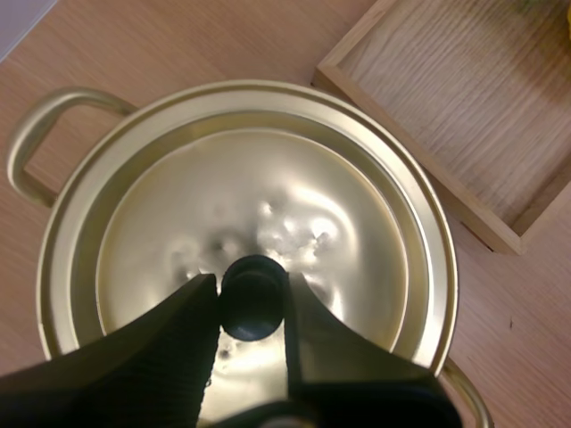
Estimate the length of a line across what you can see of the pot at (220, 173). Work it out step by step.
Real span ~ 17.4 cm
Opposite edges: (30, 199), (456, 266)
Span in the image = sqrt((456 - 30)**2 + (266 - 199)**2) = 431 px
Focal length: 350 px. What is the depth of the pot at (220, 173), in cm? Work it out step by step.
Distance = focal length * real span / span in the image = 350 * 17.4 / 431 = 14.1 cm
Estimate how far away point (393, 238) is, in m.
0.152
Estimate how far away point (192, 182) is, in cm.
14.5
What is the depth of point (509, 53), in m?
0.214
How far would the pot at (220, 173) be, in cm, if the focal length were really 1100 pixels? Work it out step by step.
Distance = focal length * real span / span in the image = 1100 * 17.4 / 431 = 44.4 cm
